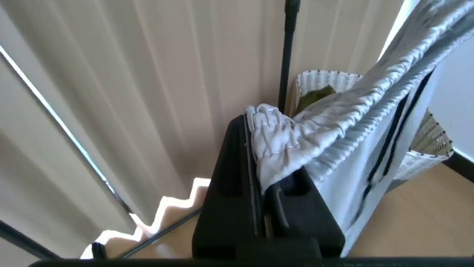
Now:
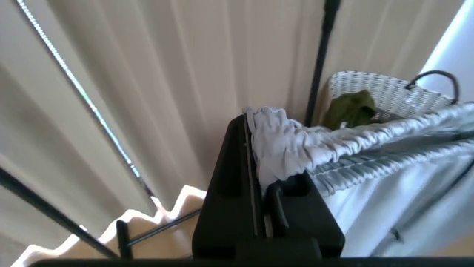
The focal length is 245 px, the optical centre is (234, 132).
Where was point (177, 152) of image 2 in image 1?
[153, 163]
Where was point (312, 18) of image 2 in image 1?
[274, 23]
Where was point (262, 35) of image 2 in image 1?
[229, 40]
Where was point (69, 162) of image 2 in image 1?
[35, 185]
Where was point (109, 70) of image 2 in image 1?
[76, 84]
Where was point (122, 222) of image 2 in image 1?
[98, 245]
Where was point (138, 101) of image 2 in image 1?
[108, 113]
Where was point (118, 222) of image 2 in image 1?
[94, 244]
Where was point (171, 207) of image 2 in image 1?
[151, 221]
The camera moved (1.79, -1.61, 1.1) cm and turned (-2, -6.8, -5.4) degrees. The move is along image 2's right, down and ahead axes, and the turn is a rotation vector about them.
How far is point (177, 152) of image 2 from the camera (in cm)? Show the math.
Same point in image 1: (153, 163)
Lens distortion: small
Without the rotation = (153, 163) rotated by (2, 6.8, 5.4) degrees = (182, 147)
Disparity in x = 182 - 177 = 5 px, too small to triangulate
Depth ≈ 90.9 cm
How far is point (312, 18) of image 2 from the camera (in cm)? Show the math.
Same point in image 1: (274, 23)
Lens distortion: small
Without the rotation = (274, 23) rotated by (2, 6.8, 5.4) degrees = (317, 15)
Disparity in x = 317 - 312 = 5 px, too small to triangulate
Depth ≈ 76.1 cm
